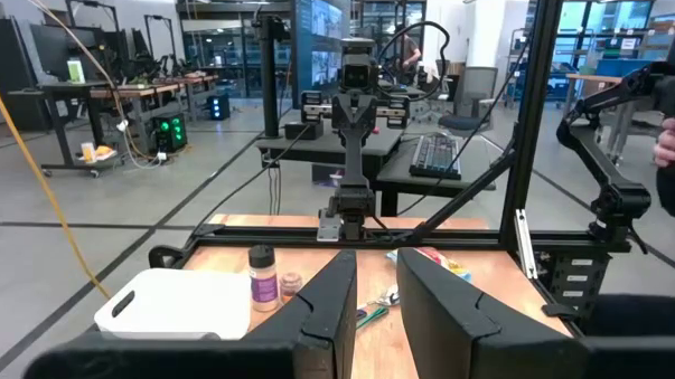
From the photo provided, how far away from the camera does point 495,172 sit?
0.77 meters

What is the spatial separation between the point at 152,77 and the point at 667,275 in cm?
556.8

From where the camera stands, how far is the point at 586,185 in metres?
3.44

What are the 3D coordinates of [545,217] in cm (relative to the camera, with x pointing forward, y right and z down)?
(282.7, 164.2, 22.1)

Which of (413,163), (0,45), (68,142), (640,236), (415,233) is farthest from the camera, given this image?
(68,142)

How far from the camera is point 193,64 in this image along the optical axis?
5.68 metres

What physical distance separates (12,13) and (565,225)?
594.4cm

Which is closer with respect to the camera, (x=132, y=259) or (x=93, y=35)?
(x=132, y=259)

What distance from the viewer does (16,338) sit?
173.2 cm

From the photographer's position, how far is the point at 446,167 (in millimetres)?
1107

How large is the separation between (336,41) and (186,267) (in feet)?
3.40

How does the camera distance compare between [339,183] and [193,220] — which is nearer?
[339,183]

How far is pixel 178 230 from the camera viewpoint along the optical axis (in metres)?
2.72

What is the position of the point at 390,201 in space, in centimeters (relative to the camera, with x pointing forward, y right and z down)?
(116.3, 16.9, 4.0)

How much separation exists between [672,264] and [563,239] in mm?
2148

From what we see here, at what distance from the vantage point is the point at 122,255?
7.918 feet

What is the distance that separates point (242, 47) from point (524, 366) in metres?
6.29

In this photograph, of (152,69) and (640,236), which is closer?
(640,236)

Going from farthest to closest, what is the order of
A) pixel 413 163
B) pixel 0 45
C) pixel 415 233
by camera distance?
pixel 0 45, pixel 413 163, pixel 415 233

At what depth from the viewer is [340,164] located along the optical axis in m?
1.17

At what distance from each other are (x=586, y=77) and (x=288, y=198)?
3936 mm

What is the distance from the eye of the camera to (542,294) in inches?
26.61

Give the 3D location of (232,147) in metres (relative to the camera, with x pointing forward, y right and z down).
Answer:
(4.981, -1.439, -0.580)
